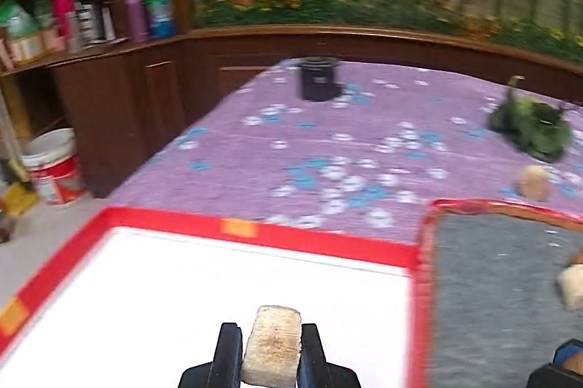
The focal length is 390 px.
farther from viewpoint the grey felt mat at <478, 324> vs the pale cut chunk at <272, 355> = grey felt mat
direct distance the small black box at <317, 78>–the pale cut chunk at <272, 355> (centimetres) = 54
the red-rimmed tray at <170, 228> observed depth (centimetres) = 32
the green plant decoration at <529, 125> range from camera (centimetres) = 41
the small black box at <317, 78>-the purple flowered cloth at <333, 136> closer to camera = purple flowered cloth
